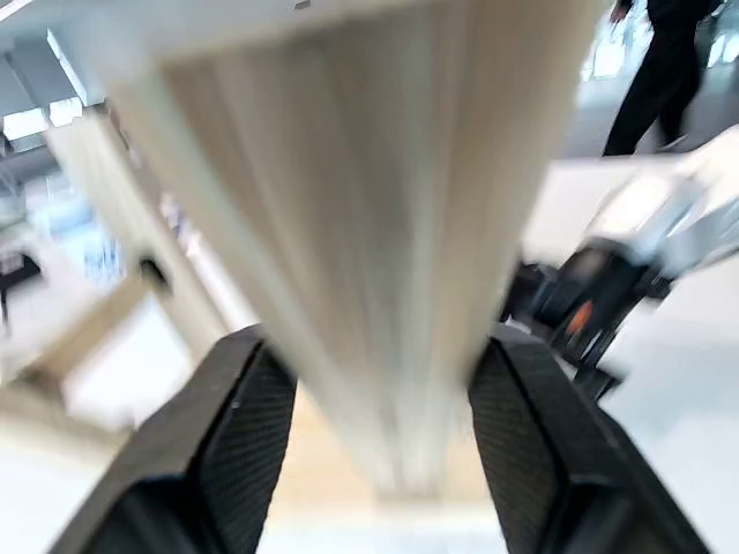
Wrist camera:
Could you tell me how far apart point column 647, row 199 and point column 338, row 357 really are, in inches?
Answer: They're about 9.7 inches apart.
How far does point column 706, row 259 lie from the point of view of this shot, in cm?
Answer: Estimated at 22.1 centimeters.
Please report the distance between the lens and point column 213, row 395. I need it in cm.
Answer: Point column 213, row 395 sits about 5.9 centimeters away.
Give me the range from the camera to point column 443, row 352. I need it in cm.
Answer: Somewhere near 7.1 centimeters.
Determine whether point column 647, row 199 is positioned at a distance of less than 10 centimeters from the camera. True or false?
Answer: false
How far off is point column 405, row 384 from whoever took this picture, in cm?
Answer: Its depth is about 7.7 centimeters.
